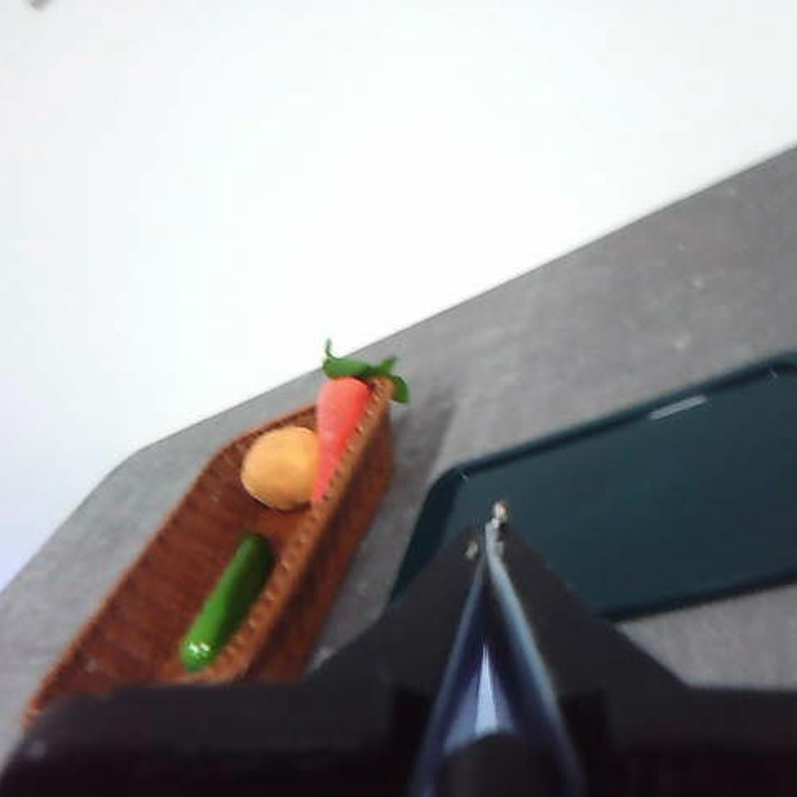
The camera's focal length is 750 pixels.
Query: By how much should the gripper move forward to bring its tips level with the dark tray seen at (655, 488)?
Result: 26.0cm
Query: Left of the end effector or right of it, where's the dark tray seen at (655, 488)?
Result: right
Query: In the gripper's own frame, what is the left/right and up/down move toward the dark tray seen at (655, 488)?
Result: 9.2cm to the right, then 12.4cm down
